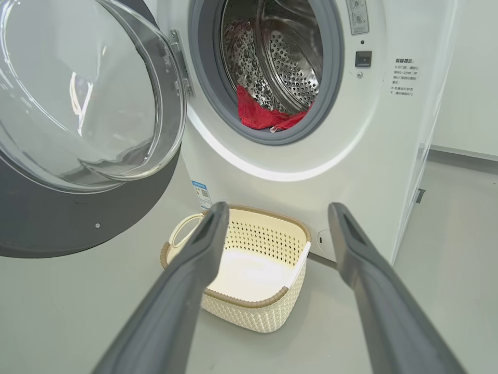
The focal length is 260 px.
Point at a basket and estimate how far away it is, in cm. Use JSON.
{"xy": [266, 273], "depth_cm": 64.7}
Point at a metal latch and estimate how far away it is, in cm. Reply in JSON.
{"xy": [175, 35], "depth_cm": 52.9}
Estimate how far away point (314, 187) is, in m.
0.522
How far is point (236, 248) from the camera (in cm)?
69.1
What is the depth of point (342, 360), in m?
0.467
